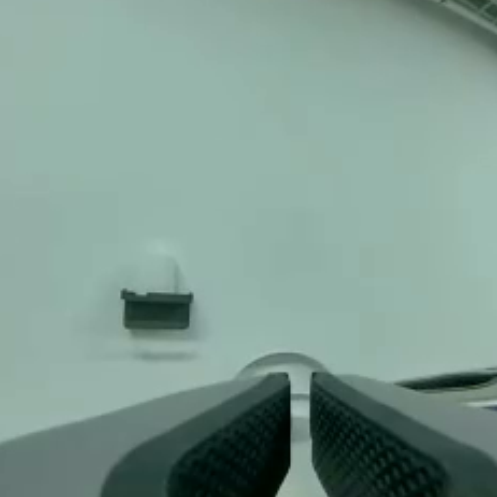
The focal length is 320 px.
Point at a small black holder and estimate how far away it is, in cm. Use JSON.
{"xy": [145, 310], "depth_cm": 78.3}
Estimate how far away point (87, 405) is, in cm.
68.8
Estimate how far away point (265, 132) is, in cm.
101.0
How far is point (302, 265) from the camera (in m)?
0.986
